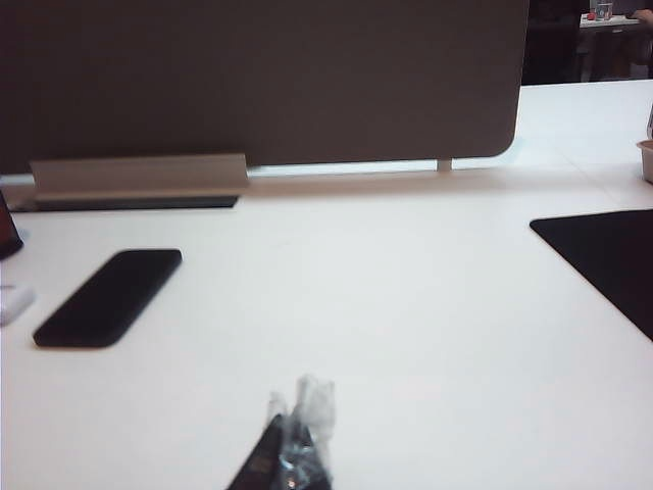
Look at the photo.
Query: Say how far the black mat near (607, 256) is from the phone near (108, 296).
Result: ~0.508 m
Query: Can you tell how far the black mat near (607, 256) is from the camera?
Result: ~0.475 m
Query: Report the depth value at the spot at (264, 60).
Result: ~0.689 m
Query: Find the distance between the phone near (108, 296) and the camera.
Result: ~0.471 m
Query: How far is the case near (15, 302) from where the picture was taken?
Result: ~0.464 m
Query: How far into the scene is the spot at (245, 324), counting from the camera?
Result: ~0.424 m
